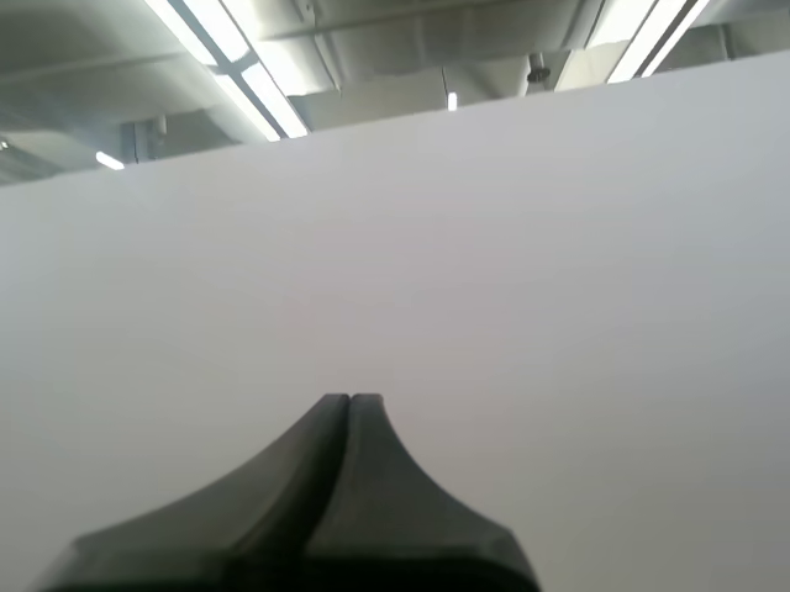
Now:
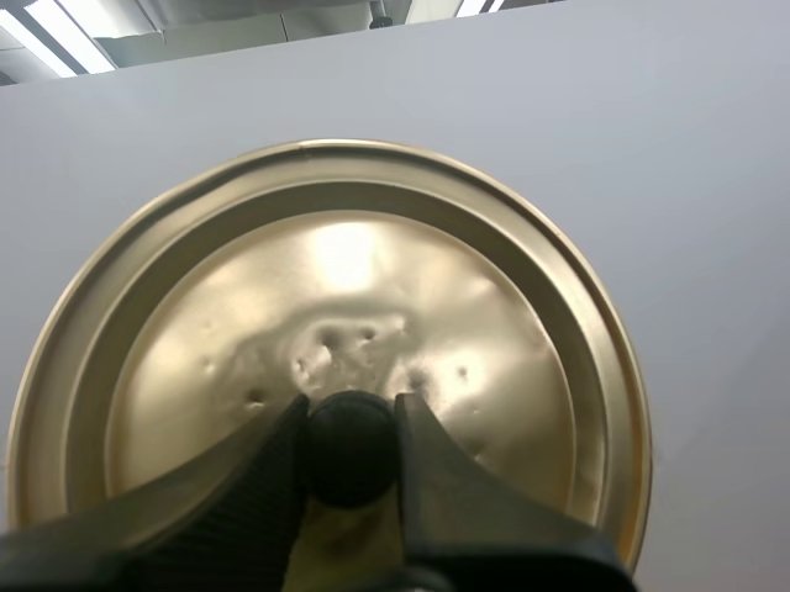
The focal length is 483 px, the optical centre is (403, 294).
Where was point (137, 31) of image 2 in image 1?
[320, 88]
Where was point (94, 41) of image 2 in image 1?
[287, 98]
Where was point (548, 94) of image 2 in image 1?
[742, 147]
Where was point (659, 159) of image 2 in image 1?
out of view
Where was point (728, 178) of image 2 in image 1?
out of view
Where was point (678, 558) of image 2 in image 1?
out of view
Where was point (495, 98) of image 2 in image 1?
[682, 151]
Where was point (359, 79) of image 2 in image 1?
[547, 134]
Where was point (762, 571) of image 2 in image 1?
out of view
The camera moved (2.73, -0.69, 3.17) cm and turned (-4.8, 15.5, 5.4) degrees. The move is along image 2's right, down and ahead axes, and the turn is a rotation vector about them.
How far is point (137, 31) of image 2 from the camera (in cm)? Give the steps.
In image 1: (320, 88)
Lens distortion: small
Without the rotation = (320, 88) rotated by (4.8, -15.5, -5.4) degrees = (143, 32)
Shift in x = 143 − 137 = 6 px, too small to triangulate
Depth ≈ 233.0 cm
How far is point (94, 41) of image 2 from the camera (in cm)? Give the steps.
In image 1: (287, 98)
Lens distortion: small
Without the rotation = (287, 98) rotated by (4.8, -15.5, -5.4) degrees = (103, 42)
Shift in x = 103 − 94 = 9 px, too small to triangulate
Depth ≈ 220.9 cm
